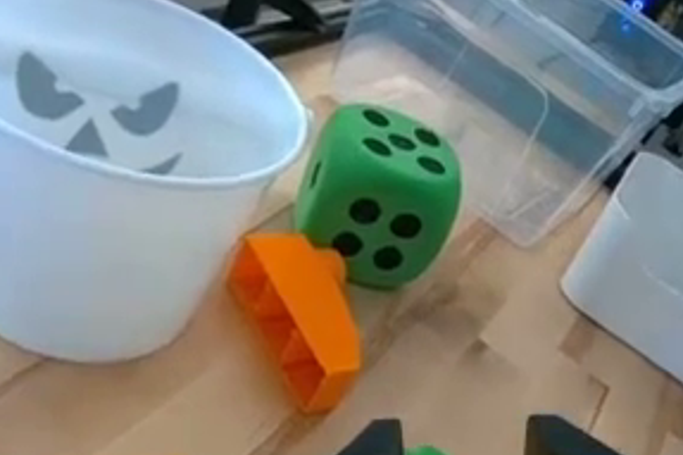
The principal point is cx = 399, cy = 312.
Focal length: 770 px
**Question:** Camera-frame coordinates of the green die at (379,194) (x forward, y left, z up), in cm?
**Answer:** 42.0, 1.1, 6.4

